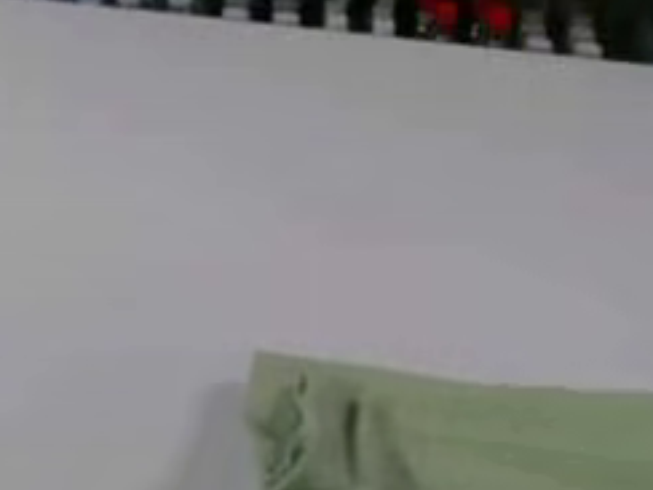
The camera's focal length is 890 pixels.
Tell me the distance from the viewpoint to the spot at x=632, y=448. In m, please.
About 0.274 metres.
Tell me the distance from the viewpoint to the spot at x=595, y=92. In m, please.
About 0.534 metres.
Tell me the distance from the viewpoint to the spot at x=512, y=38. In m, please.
About 1.358 metres.
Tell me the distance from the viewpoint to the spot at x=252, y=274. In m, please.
About 0.352 metres.
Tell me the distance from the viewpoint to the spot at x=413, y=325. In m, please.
About 0.334 metres.
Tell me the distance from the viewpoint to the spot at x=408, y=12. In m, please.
About 1.378 metres.
